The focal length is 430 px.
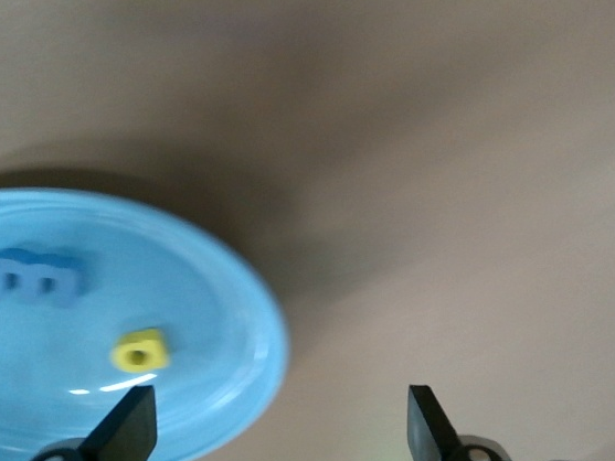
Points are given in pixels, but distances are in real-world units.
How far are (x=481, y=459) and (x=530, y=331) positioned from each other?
229 millimetres

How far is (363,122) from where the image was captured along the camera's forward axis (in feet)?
0.612

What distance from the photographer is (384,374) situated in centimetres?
29.1

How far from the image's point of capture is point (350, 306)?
247 millimetres

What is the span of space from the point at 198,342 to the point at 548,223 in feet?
0.679

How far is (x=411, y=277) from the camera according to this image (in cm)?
24.4

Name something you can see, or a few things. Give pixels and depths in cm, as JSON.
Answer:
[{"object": "blue plate", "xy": [209, 328], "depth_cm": 22.3}]

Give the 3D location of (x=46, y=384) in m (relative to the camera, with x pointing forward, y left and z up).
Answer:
(0.226, 0.138, -0.082)

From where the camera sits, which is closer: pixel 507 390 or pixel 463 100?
pixel 463 100

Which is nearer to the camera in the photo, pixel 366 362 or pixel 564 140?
pixel 564 140

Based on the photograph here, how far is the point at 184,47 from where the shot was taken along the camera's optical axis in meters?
0.157

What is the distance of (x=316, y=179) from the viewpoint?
197 mm

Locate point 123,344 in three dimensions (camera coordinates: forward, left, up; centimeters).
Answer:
(21.7, 9.4, -5.8)

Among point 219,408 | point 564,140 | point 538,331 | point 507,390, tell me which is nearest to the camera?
point 564,140

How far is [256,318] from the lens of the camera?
209mm

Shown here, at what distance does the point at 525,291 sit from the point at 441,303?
0.058 m

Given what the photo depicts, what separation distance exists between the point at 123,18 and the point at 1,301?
139 mm

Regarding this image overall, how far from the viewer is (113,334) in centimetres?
21.6
